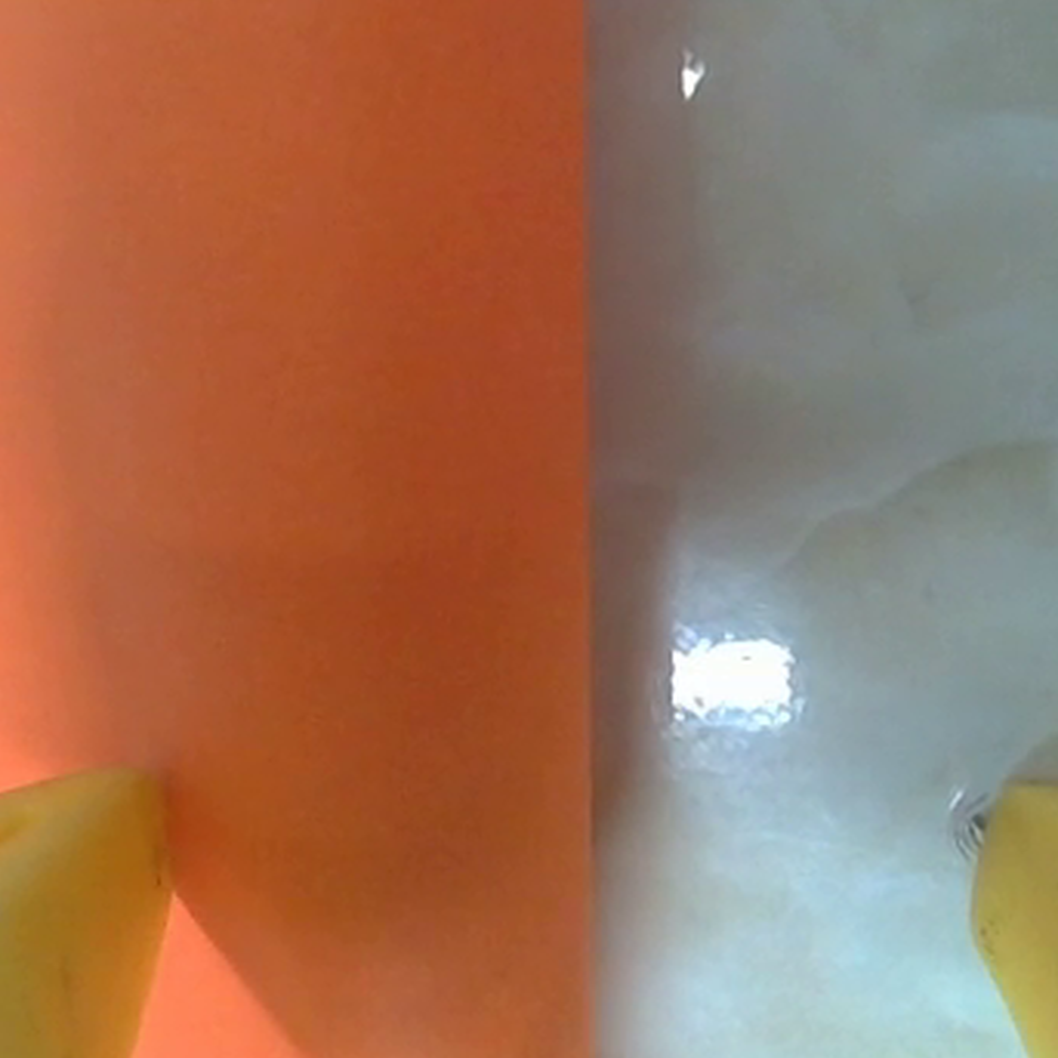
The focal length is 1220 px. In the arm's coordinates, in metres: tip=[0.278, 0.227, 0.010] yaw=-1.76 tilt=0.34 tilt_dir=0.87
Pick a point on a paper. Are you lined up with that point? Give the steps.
Paper: pixel (152, 232)
Where the gripper would land: (596, 816)
Offset right in the image ~ -0.033 m
Offset up in the image ~ 0.045 m
Image right, in the arm's axes = (cos(yaw), sin(yaw)) = (cos(-1.76), sin(-1.76)) = (-0.188, -0.982)
Image up, in the arm's axes = (-sin(yaw), cos(yaw)) = (0.982, -0.188)
Move = offset right * image right + offset up * image up = -0.033 * (-0.188, -0.982) + 0.045 * (0.982, -0.188) = (0.050, 0.024) m
New position = tip + move = (0.278, 0.227) + (0.050, 0.024) = (0.328, 0.251) m
Length of the move = sqrt(0.050**2 + 0.024**2) = 0.055 m
Lined up (within 0.02 m)? 0.055 >= 0.02, so no
